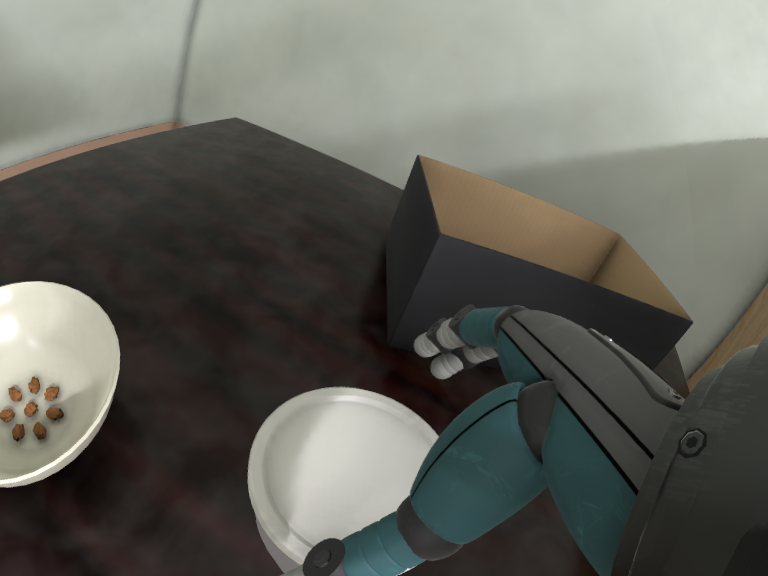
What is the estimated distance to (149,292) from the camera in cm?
29.5

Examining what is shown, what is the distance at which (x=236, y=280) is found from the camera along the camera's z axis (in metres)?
0.34

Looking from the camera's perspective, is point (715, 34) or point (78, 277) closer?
point (78, 277)

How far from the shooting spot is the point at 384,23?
690 mm

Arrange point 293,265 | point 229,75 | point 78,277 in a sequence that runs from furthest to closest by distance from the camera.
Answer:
point 229,75, point 293,265, point 78,277

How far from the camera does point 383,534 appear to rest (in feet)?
0.27

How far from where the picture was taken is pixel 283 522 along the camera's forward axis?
0.12 meters

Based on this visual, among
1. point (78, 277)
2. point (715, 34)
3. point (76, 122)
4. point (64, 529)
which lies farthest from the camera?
point (76, 122)

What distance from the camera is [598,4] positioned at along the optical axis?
1.684ft

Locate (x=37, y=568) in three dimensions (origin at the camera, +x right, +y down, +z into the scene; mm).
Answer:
(-181, 147, 111)

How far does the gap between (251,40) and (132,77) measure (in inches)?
13.36

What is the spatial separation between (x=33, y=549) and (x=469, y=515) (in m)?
0.23

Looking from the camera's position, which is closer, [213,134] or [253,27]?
[213,134]

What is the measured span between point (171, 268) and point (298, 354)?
0.485 feet

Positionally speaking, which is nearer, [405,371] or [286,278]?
[405,371]

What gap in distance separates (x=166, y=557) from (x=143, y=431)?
0.08 m

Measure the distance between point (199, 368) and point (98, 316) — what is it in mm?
84

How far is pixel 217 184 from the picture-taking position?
474 mm

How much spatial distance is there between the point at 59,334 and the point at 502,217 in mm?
471

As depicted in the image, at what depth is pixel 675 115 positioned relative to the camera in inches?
21.38

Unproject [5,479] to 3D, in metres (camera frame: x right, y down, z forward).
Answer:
(-0.169, 0.085, 0.103)

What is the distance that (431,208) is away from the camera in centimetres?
31.2

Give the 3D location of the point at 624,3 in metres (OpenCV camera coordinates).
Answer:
(0.435, -0.514, 0.490)
